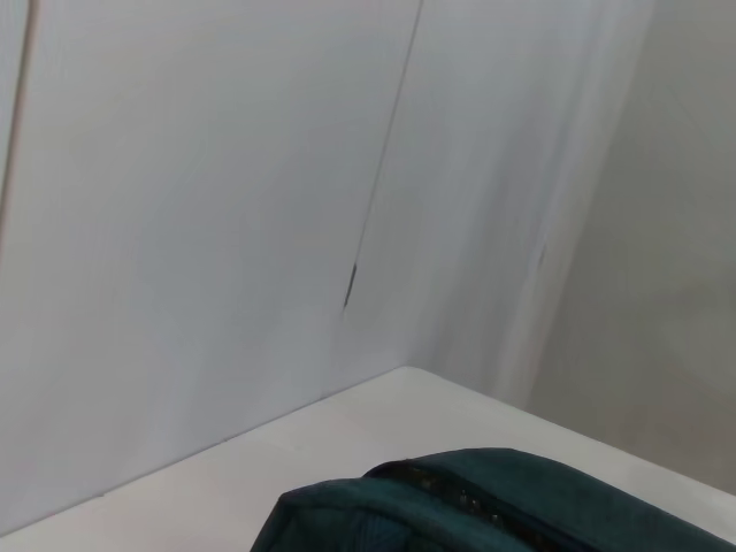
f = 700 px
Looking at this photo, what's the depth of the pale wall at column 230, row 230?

Approximately 486 mm

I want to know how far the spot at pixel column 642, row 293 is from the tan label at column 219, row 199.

I don't see a tan label.

